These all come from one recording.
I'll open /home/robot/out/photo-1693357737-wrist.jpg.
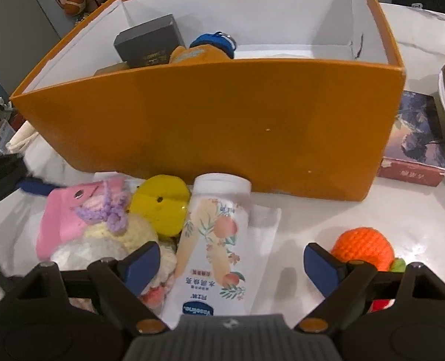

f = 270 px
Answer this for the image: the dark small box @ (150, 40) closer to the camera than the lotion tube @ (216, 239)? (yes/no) no
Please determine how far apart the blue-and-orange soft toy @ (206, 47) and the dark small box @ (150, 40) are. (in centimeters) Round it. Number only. 7
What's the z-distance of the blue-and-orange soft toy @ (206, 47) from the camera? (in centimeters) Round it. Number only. 24
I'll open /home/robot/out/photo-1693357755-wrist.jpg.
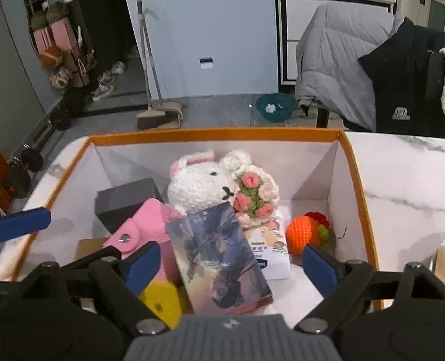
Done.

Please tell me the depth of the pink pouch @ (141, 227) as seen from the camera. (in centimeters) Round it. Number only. 25
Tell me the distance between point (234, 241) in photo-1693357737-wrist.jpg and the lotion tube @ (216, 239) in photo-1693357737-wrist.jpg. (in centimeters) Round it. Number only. 1
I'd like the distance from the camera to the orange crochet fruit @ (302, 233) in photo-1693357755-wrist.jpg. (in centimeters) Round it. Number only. 27
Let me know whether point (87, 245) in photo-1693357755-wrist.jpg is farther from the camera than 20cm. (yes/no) yes
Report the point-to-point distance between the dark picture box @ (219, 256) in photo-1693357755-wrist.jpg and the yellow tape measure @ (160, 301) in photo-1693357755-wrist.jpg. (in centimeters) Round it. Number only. 6
